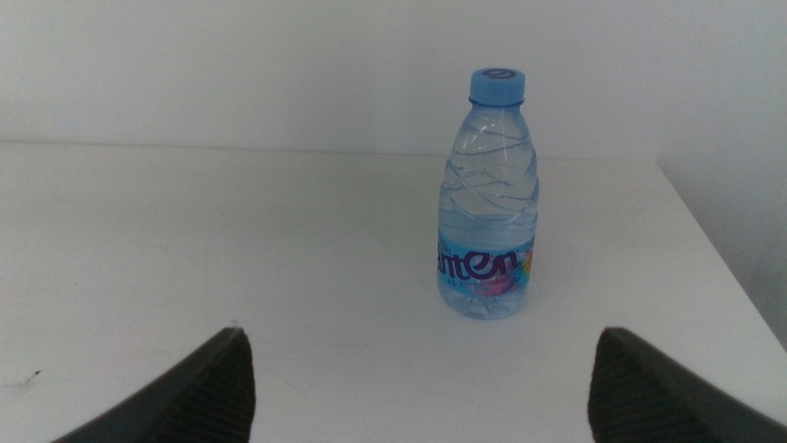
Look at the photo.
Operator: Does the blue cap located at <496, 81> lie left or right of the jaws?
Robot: It's right for the blue cap located at <496, 81>.
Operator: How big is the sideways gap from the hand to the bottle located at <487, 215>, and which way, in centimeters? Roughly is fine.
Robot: Probably 5 cm to the right.
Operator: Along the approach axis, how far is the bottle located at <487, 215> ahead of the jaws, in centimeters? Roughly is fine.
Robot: Estimated 23 cm.
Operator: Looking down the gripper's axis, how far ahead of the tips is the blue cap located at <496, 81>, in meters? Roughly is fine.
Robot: About 0.22 m along the axis.
